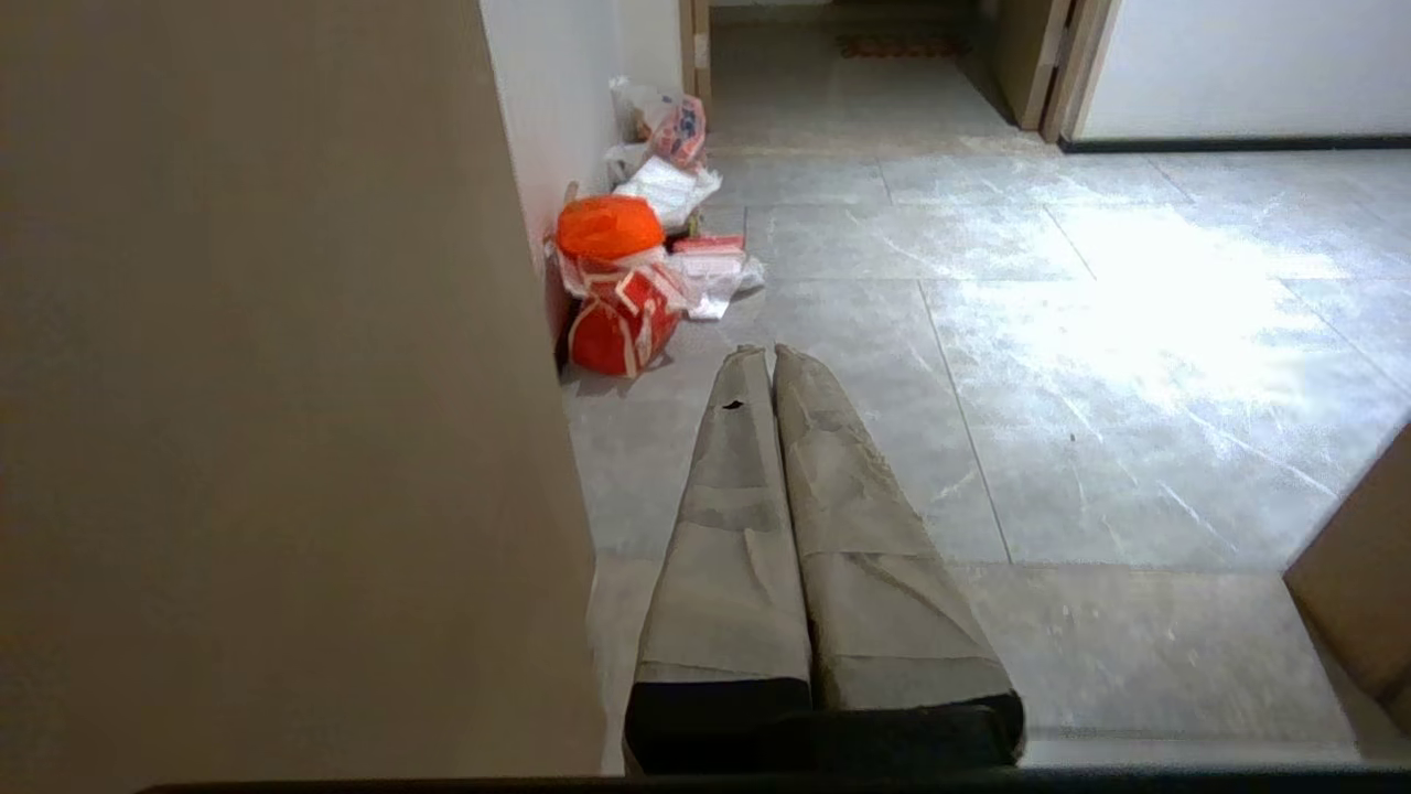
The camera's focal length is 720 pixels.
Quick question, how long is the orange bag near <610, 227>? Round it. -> 0.2 m
